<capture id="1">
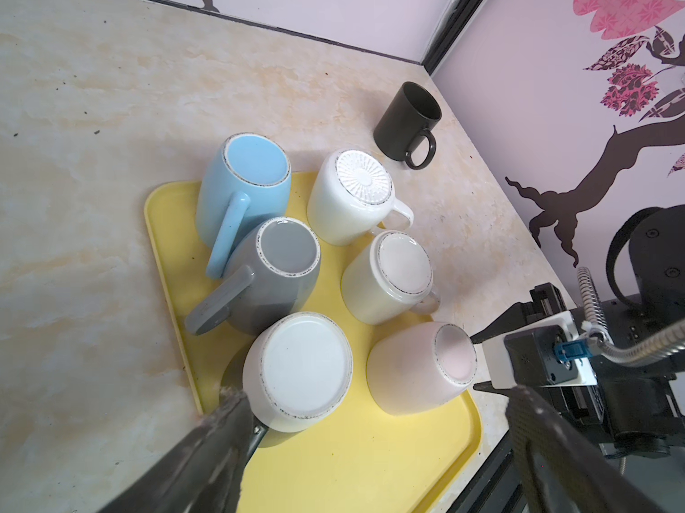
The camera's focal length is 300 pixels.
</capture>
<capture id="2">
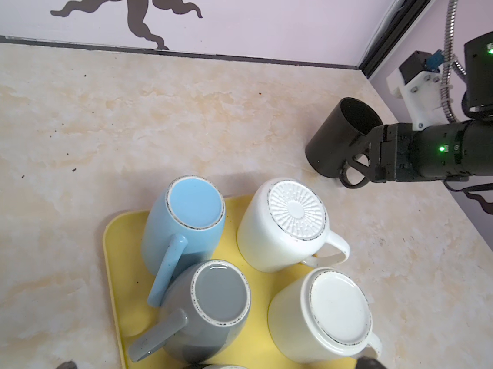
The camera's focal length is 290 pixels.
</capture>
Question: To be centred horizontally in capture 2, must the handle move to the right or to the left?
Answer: right

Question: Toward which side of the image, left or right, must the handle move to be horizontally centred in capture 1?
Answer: right

